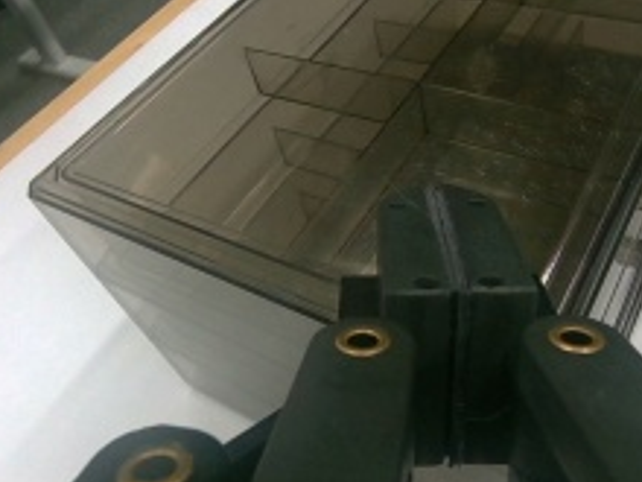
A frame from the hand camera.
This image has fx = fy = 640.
1. what is distance of the spot at pixel (322,100) to the camera
A: 39.3 centimetres
B: 20.7 centimetres
B
2. The spot at pixel (103,346): more than 20 centimetres from the lens or not?
A: Yes
B: No
A
3. Judge whether the spot at pixel (65,18) lies more than 110 centimetres away from the camera.
A: Yes
B: No
A
4. i need the depth for the spot at pixel (634,173)
A: 11.2 centimetres
B: 17.1 centimetres
A
5. How far off is the spot at pixel (185,100) from whoever took this picture?
A: 38.7 centimetres
B: 19.1 centimetres
B
6. Are the camera and the spot at pixel (506,346) separated by more than 4 centimetres?
A: No
B: Yes
B
